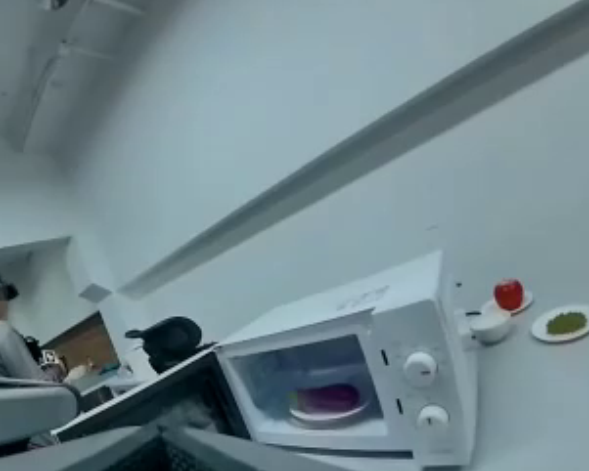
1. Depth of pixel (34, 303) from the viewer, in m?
Roughly 3.040 m.
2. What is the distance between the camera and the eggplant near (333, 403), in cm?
The eggplant near (333, 403) sits about 52.6 cm away.
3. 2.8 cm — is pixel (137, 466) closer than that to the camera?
Nope
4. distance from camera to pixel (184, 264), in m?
Somewhere near 2.046 m.
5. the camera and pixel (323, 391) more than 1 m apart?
Nope
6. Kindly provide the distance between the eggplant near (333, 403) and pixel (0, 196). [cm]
About 282.6 cm, straight-line.
